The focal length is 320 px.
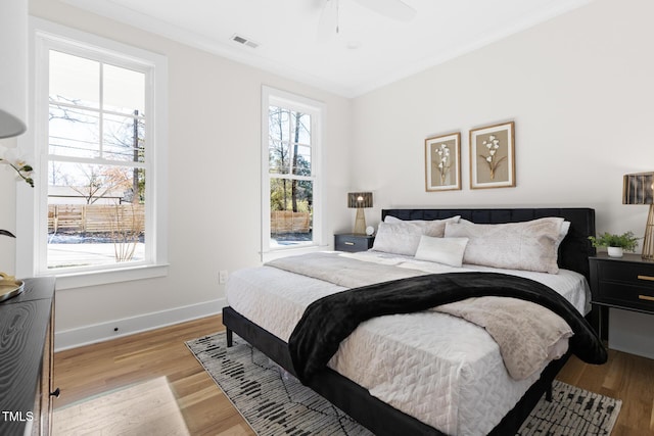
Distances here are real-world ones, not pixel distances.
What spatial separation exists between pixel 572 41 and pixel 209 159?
352 cm

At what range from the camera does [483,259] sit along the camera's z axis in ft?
8.84

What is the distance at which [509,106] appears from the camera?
3.17 meters

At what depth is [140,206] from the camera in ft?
10.1

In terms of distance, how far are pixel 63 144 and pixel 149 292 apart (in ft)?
4.78

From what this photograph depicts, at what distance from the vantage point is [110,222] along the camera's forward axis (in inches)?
116

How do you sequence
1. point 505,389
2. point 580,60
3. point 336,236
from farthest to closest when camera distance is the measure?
point 336,236, point 580,60, point 505,389

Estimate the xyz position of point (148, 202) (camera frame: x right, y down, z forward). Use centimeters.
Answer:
(-172, -15, 310)

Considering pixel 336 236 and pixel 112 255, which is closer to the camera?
pixel 112 255

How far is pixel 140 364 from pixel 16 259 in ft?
3.98

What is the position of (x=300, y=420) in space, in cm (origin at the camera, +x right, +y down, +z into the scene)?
(-14, 109, 173)

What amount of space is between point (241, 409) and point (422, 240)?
2042 millimetres

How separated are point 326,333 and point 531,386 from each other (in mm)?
953

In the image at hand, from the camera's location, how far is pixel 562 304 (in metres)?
1.69

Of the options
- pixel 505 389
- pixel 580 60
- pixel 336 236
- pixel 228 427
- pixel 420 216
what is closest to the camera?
pixel 505 389

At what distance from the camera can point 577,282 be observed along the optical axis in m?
2.38

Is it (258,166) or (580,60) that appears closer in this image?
(580,60)

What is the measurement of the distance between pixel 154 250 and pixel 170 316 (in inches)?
25.7

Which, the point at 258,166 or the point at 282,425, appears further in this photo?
the point at 258,166

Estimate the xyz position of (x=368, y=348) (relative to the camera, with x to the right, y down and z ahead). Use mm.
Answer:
(178, 562, 1382)

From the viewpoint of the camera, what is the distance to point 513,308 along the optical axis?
1.46 m

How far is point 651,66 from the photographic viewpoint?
95.1 inches

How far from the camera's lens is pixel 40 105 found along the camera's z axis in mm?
2520
